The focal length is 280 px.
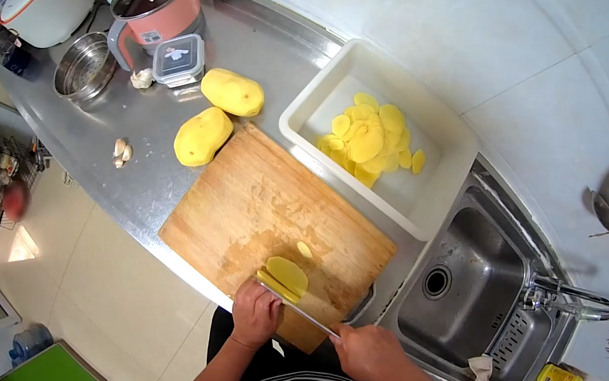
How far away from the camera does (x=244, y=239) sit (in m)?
0.454

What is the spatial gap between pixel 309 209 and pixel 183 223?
0.723 ft

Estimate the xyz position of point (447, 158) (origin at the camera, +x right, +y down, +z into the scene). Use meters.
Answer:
(0.297, -0.071, 0.516)

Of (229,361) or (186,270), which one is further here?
(186,270)

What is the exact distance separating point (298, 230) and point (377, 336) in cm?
22.3

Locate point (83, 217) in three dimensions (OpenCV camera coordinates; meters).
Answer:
(-1.079, 0.105, 1.026)

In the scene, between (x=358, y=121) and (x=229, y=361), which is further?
(x=358, y=121)

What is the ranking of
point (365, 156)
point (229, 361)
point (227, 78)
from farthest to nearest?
point (365, 156) → point (227, 78) → point (229, 361)

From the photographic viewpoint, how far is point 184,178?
18.50 inches

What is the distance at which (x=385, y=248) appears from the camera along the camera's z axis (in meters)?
0.481

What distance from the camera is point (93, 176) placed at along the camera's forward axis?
0.441m

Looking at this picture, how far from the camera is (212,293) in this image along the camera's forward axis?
17.50 inches

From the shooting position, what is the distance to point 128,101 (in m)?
0.468

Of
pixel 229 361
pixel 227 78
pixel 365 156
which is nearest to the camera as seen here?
pixel 229 361

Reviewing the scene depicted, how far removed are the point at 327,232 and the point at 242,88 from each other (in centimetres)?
28.1

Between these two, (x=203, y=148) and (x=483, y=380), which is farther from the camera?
(x=483, y=380)

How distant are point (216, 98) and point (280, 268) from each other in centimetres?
30.8

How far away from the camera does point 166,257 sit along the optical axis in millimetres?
443

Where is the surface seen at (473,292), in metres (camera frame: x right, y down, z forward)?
(0.546, 0.314, 0.721)

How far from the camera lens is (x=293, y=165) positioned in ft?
1.556

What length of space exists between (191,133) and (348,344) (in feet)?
1.280

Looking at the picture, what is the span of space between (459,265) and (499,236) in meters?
0.176

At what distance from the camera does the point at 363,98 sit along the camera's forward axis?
518mm
